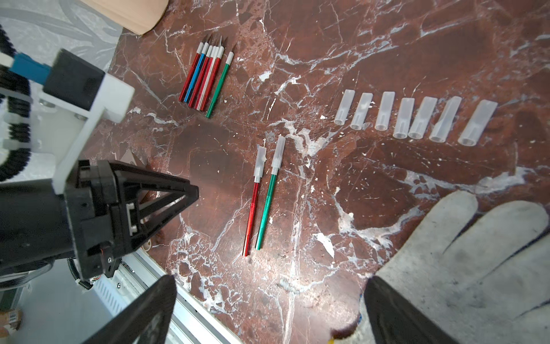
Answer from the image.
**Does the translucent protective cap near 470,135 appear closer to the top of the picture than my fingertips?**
Yes.

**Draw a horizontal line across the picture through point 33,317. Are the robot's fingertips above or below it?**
Above.

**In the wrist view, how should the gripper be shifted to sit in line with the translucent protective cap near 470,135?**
Right: 7.1 inches, up: 1.5 inches.

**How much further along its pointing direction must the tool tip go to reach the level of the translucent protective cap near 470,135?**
Approximately 4.3 inches.

